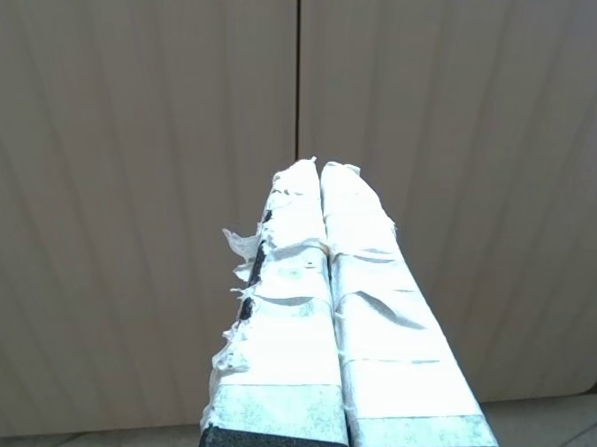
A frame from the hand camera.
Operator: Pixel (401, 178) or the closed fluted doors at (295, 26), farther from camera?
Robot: pixel (401, 178)
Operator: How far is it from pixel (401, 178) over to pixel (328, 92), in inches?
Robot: roughly 4.5 in
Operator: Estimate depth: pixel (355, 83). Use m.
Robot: roughly 0.439 m
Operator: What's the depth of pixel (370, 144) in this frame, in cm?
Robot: roughly 48.2 cm
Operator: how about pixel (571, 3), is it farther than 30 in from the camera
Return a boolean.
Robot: false
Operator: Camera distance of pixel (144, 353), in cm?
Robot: roughly 66.2 cm
